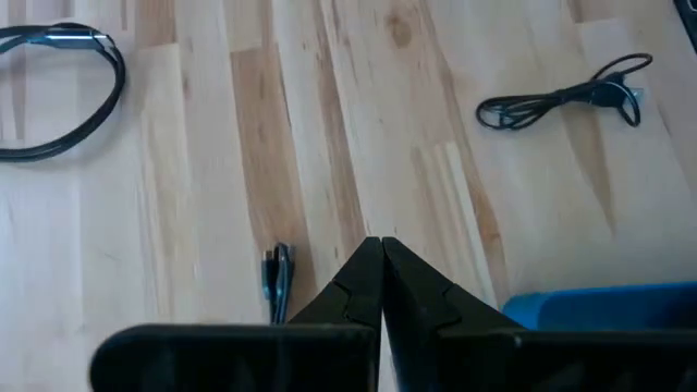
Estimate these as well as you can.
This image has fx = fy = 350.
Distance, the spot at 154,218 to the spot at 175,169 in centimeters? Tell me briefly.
Around 4.3 cm.
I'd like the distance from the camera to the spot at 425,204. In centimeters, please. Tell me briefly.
I'd say 28.6 cm.
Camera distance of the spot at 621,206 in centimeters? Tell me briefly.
28.5 cm or so.
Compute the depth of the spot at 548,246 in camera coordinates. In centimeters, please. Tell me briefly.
The depth is 27.8 cm.
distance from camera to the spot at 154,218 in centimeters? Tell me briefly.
About 28.4 cm.
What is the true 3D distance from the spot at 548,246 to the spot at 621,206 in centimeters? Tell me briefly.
~7.2 cm
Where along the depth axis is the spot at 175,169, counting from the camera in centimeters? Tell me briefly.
About 29.2 cm from the camera.
